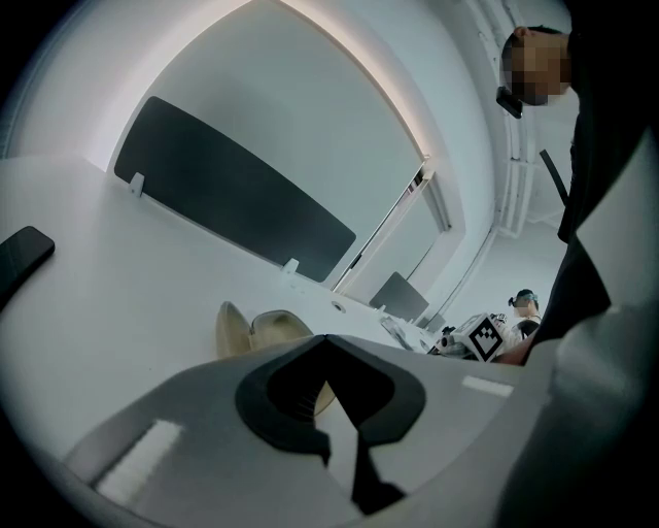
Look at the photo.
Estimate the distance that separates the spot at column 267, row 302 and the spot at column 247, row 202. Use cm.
27.1 centimetres.
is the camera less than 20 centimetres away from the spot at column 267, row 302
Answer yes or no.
No.
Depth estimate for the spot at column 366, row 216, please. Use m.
0.802 metres.
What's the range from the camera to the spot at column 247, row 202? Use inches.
15.1 inches.
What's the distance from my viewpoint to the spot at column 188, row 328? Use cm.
15.3 centimetres.
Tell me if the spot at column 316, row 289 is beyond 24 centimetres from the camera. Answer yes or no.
Yes.
